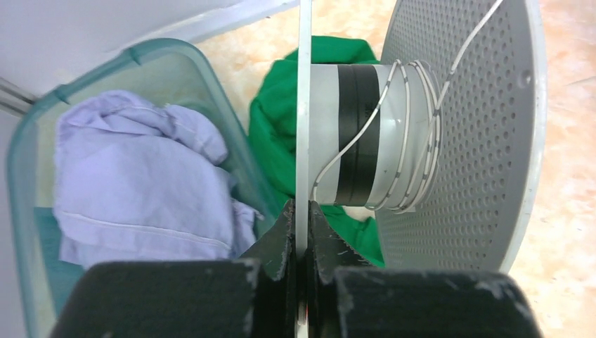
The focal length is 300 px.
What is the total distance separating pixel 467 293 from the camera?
32mm

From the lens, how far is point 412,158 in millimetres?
141

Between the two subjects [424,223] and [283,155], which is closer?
[424,223]

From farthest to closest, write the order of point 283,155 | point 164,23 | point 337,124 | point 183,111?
point 164,23 → point 183,111 → point 283,155 → point 337,124

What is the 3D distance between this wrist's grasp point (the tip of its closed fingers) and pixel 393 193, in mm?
46

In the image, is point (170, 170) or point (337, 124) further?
point (170, 170)

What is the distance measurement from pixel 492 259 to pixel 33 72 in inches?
24.19

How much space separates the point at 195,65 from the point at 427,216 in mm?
289

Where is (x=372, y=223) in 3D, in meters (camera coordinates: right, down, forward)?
(0.071, 0.056, 0.310)

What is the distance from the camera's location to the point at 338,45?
0.366 metres

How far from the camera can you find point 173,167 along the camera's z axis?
12.47 inches

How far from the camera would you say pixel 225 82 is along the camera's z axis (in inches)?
16.40

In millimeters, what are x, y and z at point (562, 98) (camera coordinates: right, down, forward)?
(289, -78, 333)

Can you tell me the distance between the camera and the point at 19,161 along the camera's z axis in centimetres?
33.6

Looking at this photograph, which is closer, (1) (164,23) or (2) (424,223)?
(2) (424,223)

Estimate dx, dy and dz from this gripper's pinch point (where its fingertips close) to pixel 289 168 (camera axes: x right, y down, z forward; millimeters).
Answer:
(-12, -20, 134)

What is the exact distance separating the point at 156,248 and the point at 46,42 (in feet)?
1.184

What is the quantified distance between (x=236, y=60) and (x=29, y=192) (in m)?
0.288

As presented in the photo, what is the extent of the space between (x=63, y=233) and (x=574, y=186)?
1.766ft

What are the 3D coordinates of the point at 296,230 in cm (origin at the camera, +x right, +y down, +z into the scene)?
(-0.2, 2.0, 9.9)

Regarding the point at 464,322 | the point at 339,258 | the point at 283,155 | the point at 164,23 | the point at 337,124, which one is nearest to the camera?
the point at 464,322

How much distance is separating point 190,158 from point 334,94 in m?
0.235

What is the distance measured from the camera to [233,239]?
12.08 inches

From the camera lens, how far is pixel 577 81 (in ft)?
1.105

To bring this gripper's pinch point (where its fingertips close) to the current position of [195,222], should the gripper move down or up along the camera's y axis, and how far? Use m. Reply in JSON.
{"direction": "down", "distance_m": 0.033}

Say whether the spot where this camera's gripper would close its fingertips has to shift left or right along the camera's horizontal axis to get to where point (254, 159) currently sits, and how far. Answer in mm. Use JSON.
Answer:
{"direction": "left", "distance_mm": 45}

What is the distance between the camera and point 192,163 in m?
0.325
